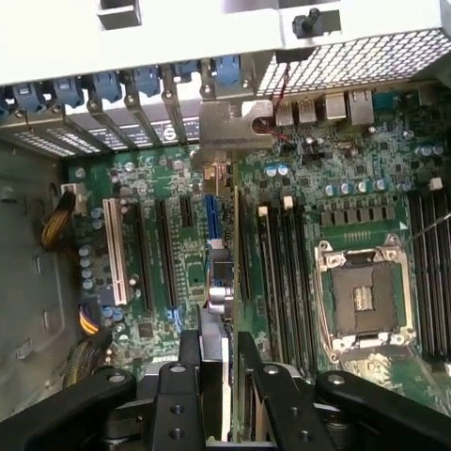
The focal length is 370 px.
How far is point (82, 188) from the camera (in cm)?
30.5
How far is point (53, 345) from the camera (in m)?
0.26
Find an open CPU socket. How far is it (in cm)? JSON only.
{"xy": [363, 295], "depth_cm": 30.1}
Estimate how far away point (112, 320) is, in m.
0.31
